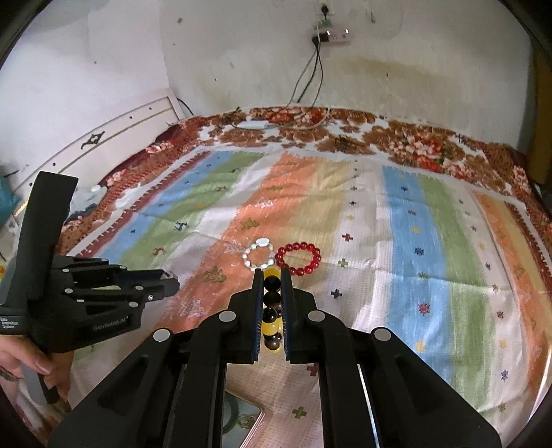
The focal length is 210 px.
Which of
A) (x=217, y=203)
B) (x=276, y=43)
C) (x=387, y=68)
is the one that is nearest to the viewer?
(x=217, y=203)

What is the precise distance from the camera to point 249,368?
0.21m

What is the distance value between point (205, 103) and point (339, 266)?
1.20 meters

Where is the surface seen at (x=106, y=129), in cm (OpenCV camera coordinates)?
(-82.7, -47.2, 71.4)

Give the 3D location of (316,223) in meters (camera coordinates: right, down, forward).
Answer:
(0.079, -0.005, 0.403)

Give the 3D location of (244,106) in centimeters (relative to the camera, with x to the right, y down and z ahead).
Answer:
(-16.4, -64.3, 100.5)

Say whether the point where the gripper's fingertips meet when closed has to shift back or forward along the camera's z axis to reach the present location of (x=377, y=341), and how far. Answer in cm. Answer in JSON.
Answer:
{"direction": "back", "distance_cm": 7.2}

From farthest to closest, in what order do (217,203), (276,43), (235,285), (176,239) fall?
1. (276,43)
2. (217,203)
3. (176,239)
4. (235,285)

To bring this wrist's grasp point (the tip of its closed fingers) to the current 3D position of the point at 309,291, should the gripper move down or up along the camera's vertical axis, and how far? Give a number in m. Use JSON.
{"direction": "down", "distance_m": 0.058}

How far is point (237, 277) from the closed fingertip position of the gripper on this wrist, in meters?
0.21

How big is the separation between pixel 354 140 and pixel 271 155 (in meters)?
0.32

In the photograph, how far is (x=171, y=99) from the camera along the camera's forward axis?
103.6 centimetres

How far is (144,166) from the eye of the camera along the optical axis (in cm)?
73.2

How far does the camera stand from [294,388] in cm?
19.1

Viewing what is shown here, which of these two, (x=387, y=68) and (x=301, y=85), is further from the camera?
(x=301, y=85)

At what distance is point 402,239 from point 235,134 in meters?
0.78

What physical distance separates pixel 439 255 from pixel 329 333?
1.218 feet

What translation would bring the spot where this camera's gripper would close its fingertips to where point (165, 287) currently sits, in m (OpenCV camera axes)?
(-0.102, 0.020, 0.041)

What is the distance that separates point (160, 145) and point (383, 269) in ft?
3.40

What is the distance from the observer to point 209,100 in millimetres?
1036

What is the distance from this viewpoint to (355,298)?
274mm

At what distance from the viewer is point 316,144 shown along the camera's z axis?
2.341 ft

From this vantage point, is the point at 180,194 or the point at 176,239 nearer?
the point at 176,239

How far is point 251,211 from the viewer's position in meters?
0.45

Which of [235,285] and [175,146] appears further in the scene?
[175,146]

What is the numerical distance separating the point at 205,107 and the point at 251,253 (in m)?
1.11

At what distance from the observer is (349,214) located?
414mm
